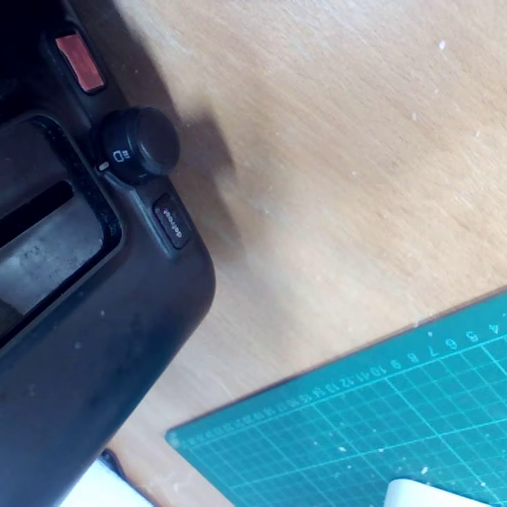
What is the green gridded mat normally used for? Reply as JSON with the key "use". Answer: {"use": "protecting the work surface while cutting"}
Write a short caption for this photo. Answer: Black toaster beside a green cutting mat
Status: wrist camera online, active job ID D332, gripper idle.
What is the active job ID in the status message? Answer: D332
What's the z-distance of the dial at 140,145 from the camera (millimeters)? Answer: 253 millimetres
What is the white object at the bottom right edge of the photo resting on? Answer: The green cutting mat
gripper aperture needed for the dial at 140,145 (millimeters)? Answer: 41 millimetres
